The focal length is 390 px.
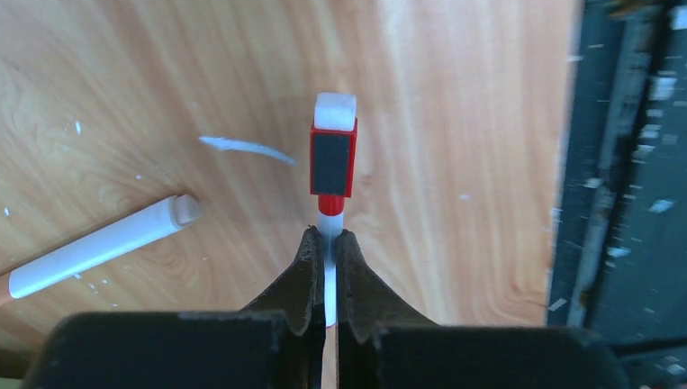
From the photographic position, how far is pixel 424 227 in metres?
0.17

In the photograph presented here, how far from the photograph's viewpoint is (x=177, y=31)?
0.361 ft

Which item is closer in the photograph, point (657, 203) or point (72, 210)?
point (72, 210)

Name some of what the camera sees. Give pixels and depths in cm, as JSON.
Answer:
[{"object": "white marker", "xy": [95, 252], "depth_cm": 15.2}, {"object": "thin pen", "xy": [332, 157], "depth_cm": 11.0}]

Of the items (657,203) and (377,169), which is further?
(657,203)

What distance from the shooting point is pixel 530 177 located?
6.09 inches

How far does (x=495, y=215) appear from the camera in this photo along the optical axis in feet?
0.55

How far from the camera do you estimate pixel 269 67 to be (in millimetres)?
119

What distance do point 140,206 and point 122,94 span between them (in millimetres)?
47

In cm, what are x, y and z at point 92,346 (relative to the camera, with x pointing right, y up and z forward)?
(-2.1, -1.3, 3.2)

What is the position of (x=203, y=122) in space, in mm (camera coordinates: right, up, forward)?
(-47, 24, 129)

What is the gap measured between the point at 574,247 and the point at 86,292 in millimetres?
244

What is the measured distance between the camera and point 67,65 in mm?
113

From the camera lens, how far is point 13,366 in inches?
8.47

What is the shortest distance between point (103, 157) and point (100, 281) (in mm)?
72

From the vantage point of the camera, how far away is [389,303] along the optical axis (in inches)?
3.21

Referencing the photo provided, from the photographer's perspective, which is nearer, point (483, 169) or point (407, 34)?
point (407, 34)

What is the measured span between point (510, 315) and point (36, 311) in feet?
0.80
